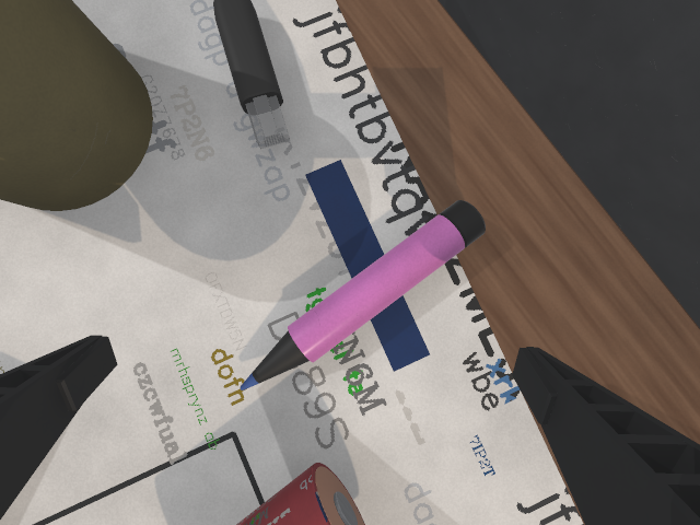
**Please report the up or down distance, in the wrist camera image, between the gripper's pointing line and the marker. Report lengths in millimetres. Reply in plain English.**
Moving 4 mm up aligns it.

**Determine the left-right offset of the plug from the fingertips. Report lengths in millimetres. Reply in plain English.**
About 26 mm left.

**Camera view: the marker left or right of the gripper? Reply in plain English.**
From what I can see, right.

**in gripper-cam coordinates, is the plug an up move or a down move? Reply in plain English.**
It has to go up to point at the plug.

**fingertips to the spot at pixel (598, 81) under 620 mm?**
Yes

